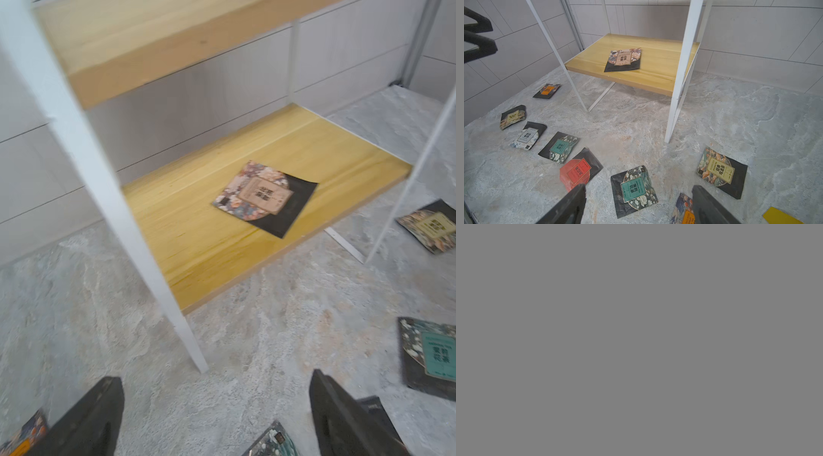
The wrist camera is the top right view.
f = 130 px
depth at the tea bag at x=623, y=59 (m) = 0.306
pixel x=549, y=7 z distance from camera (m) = 0.622
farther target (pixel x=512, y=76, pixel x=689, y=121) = pixel x=512, y=76
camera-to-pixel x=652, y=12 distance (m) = 0.491
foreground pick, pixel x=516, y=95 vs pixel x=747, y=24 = pixel x=747, y=24
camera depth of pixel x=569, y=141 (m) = 0.379
